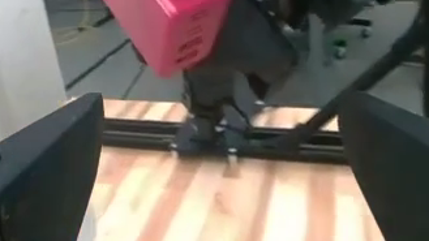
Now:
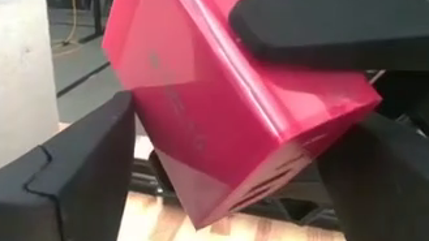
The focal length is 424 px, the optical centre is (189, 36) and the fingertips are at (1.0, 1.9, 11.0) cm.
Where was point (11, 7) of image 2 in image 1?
out of view
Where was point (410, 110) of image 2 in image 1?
[307, 7]
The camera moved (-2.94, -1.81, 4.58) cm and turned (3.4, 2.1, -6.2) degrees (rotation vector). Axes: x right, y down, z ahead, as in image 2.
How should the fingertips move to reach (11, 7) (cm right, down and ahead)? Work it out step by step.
In image 1: out of view, so can't triangulate
Depth by eye: about 20.2 cm
Right of the camera = (x - centre x) * depth / focal length = (11 - 189) * 20.2 / 424 = -8.5 cm
Down from the camera = (y - centre y) * depth / focal length = (7 - 36) * 20.2 / 424 = -1.4 cm
From the fingertips = (right, down, depth) - fingertips = (-8.5, -1.4, 20.2) - (1.0, 1.9, 11.0) = (-9.5, -3.3, 9.2) cm
Would the fingertips close on that exact spot? no
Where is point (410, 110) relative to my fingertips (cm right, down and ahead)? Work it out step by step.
In image 1: (307, 7)
Lens distortion: small
Corrected for the turn = (307, 7) rotated by (-3.4, -2.1, 6.2) degrees = (291, 44)
Parallax in x = 291 - 410 = -119 px
Pixels from centre = 291 - 189 = 102 px
Depth = (focal length * move right - pixels from centre * move ahead) / parallax = (424 * (-2.94) - 102 * 4.58) / (-119) = (-1246.56 - 467.16) / (-119) = -1713.72 / (-119) = 14.4 cm
Right of the camera = (x - centre x) * depth / focal length = (410 - 189) * 14.4 / 424 = 7.5 cm
Down from the camera = (y - centre y) * depth / focal length = (110 - 36) * 14.4 / 424 = 2.5 cm
From the fingertips = (right, down, depth) - fingertips = (7.5, 2.5, 14.4) - (1.0, 1.9, 11.0) = (6.5, 0.6, 3.4) cm
Would the fingertips close on that exact spot? no
